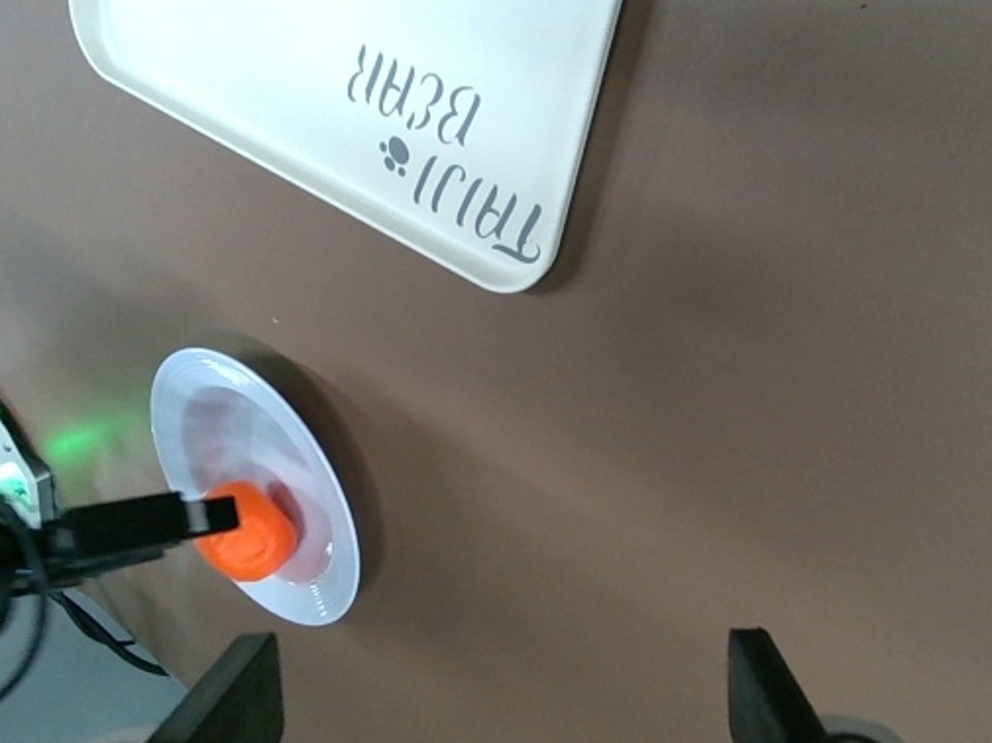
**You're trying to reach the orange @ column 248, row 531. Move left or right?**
My answer: left.

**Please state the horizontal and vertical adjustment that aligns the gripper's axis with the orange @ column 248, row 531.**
Move 205 millimetres to the left and 102 millimetres down.

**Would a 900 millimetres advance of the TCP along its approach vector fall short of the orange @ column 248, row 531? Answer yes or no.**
No.

